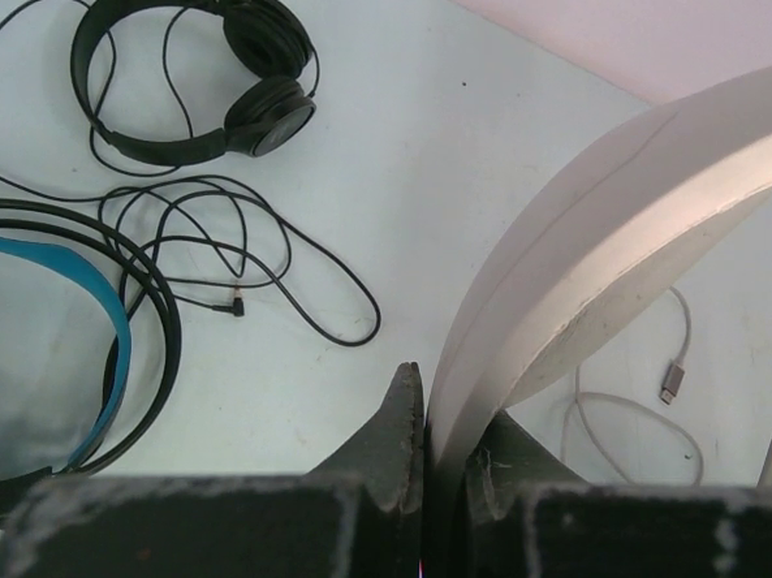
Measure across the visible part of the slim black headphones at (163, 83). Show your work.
Real size ≈ 15.7 cm
Opposite edges: (72, 83), (297, 83)
Size in the image = 297 - 72 = 225 px
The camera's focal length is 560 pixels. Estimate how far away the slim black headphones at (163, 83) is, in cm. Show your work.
Depth = focal length × real size / size in the image = 560 × 15.7 / 225 = 39.1 cm
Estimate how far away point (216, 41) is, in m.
0.476
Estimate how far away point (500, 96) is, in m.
0.612
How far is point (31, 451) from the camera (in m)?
0.339
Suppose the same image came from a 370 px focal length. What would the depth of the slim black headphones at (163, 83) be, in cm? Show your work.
Depth = focal length × real size / size in the image = 370 × 15.7 / 225 = 25.8 cm
